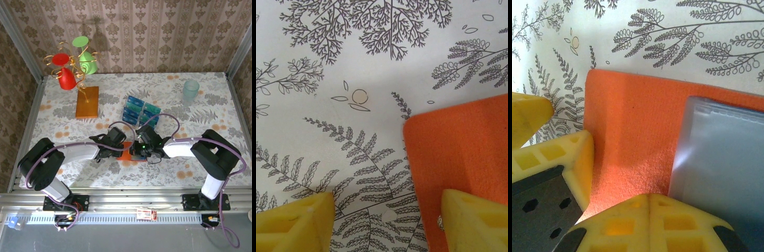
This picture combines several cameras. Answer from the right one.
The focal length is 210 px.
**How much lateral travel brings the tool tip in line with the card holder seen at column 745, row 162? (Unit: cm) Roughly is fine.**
3 cm right

